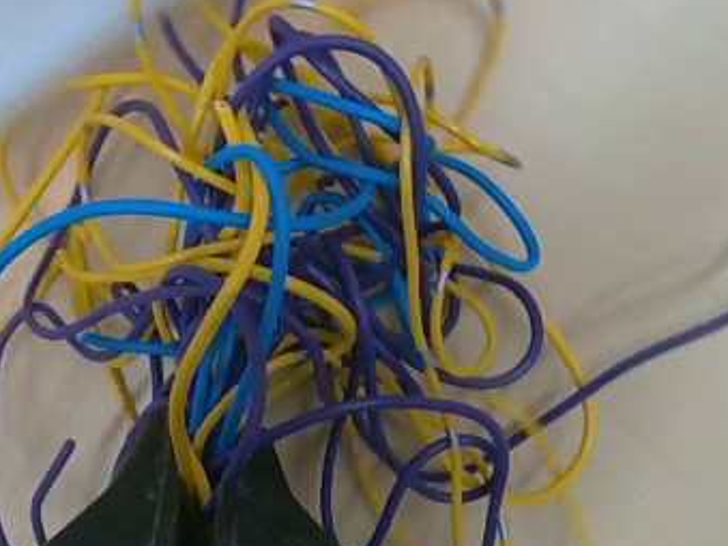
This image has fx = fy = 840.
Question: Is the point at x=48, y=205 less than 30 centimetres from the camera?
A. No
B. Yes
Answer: B.

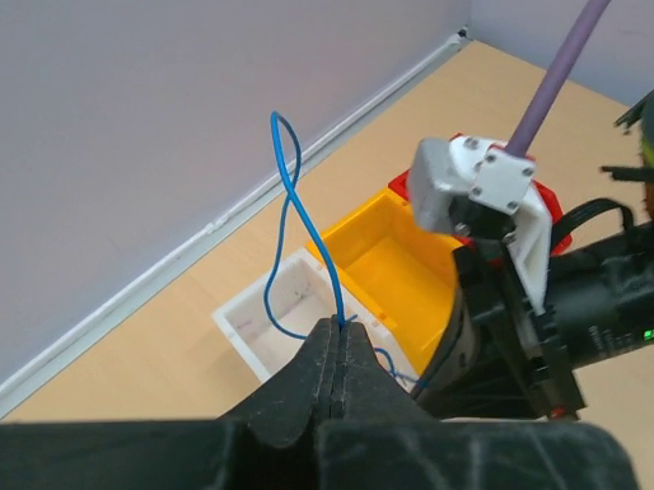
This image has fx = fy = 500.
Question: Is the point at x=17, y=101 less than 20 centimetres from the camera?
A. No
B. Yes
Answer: A.

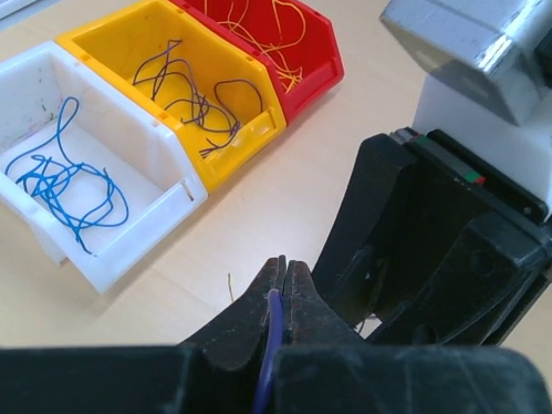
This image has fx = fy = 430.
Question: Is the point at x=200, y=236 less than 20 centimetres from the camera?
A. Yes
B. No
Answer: B.

